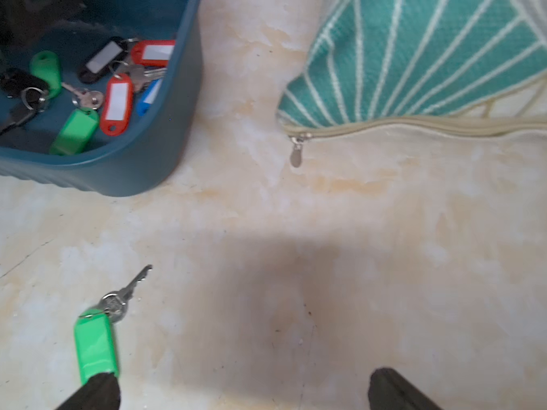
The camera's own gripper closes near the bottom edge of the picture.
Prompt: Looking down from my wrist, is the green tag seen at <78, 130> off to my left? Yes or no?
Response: yes

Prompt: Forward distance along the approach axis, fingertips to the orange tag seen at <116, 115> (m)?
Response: 0.165m

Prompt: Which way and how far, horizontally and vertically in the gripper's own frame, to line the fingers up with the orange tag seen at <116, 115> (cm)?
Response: left: 10.0cm, up: 7.4cm

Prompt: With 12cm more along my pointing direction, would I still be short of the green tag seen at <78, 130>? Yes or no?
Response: yes

